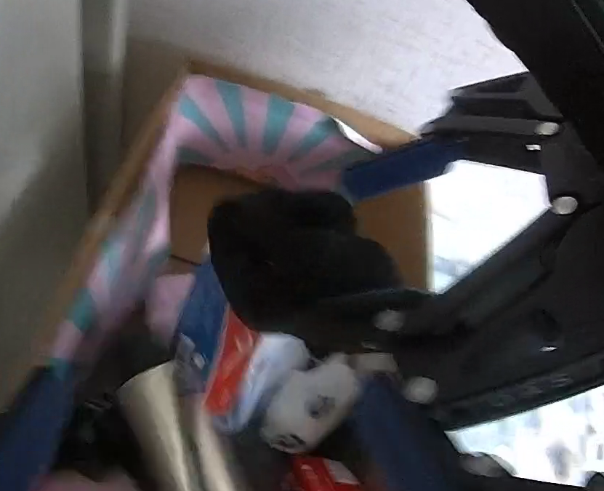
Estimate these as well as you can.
Q1. Tell me if the spot at (x=227, y=156) is beyond 200 millimetres from the camera. Answer yes or no.
A1. yes

Q2. Can you tell me which is farther away, the spot at (x=347, y=29) or the spot at (x=404, y=446)?
A2. the spot at (x=347, y=29)

Q3. Which sits in front relative to the camera, the spot at (x=322, y=431) or the spot at (x=172, y=212)?
A3. the spot at (x=322, y=431)

Q4. how about the spot at (x=315, y=4), is it farther than 540 millimetres from the camera
Answer yes or no.
A4. no

Q5. Give the depth of the spot at (x=209, y=78) relative to the camera. Give it in mm. No need to be exact.
A5. 274 millimetres

